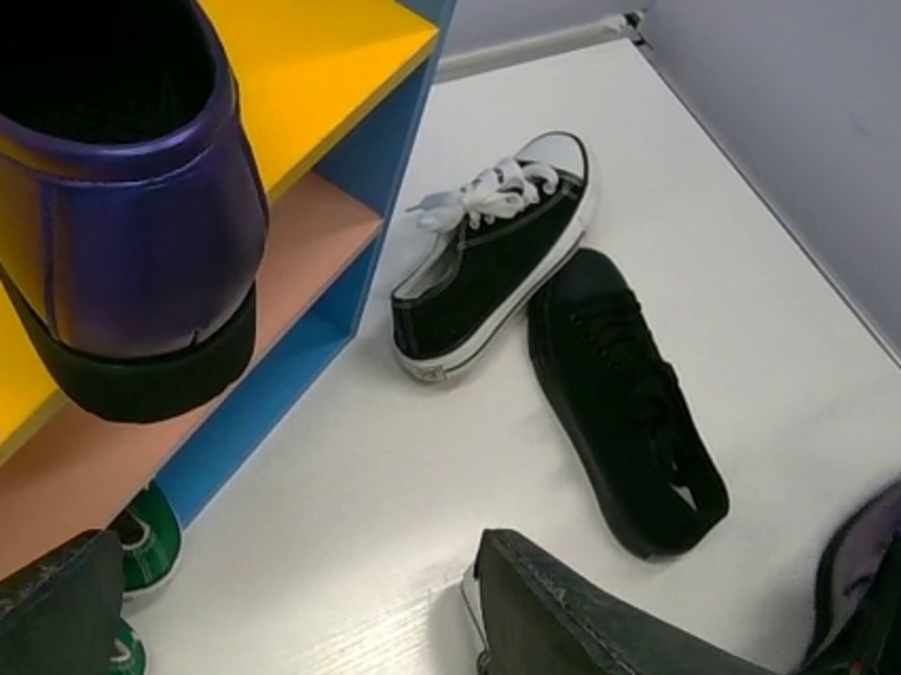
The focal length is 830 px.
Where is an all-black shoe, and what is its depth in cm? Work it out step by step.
Position in the image: (610, 386)
Opposite edges: (557, 275), (688, 546)
Apparent size = √((688 − 557)² + (546 − 275)²) = 301 px
True size ≈ 22.1 cm
Depth = focal length × true size / apparent size = 830 × 22.1 / 301 = 60.9 cm
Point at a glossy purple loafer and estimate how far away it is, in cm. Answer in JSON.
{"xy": [51, 64], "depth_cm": 28.5}
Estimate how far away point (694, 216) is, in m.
0.729
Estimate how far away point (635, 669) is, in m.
0.082
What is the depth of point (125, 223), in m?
0.209
